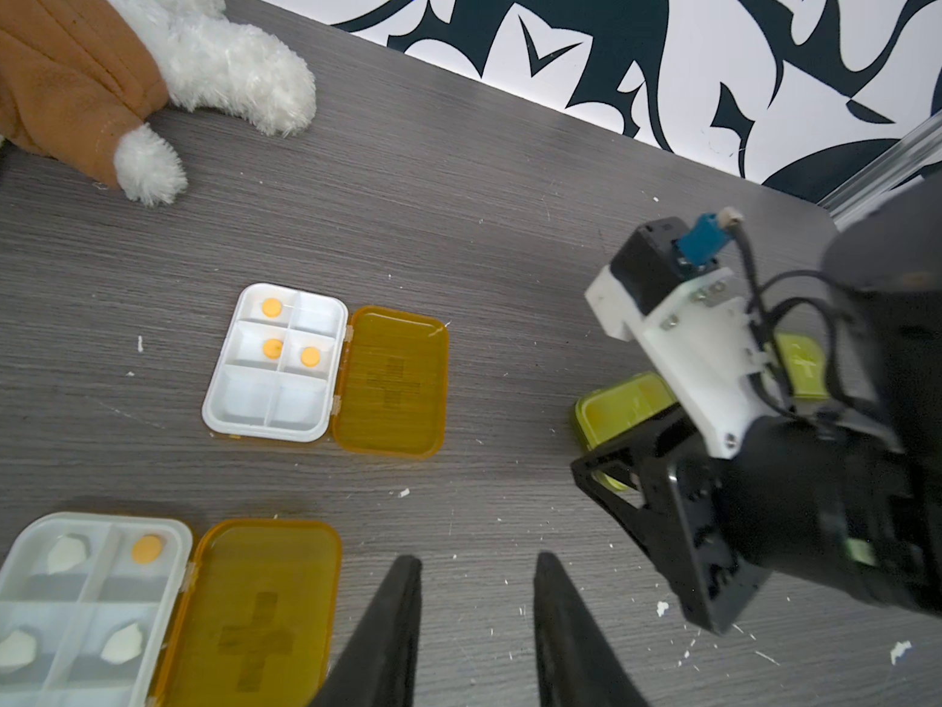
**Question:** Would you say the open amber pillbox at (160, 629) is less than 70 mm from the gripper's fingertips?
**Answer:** No

